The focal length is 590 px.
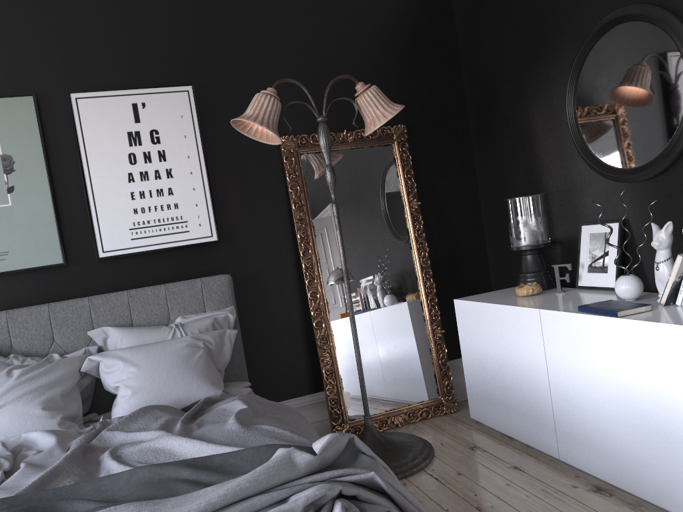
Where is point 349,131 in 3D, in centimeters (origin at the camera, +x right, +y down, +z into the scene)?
(6, -101, 438)

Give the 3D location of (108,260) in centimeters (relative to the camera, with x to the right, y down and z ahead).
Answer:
(-152, -5, 386)

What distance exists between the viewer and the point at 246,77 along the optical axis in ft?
13.6

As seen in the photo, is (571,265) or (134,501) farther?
(571,265)

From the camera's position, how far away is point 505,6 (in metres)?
4.06

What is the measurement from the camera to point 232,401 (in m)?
2.93

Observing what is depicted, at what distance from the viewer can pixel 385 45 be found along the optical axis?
447 centimetres

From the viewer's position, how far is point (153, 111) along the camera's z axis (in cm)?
389

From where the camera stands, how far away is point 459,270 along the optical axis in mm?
4692

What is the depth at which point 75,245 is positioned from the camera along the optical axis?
12.4ft

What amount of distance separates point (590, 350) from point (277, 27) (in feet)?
9.85

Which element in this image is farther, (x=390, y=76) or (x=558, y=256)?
(x=390, y=76)

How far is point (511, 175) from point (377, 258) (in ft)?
3.76

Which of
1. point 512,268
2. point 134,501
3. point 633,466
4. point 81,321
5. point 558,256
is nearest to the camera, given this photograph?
point 134,501

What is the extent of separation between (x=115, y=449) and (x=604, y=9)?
3337mm

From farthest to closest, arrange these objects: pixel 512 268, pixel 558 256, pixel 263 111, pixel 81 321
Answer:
1. pixel 512 268
2. pixel 558 256
3. pixel 81 321
4. pixel 263 111

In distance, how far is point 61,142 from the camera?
12.3ft

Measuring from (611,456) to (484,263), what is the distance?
84.2 inches

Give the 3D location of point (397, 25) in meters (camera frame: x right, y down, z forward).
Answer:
(0.42, -1.85, 4.50)

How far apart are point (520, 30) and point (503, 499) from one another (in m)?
2.95

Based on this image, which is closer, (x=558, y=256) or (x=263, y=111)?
(x=263, y=111)

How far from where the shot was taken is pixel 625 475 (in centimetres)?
279

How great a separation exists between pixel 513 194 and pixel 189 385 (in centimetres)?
264
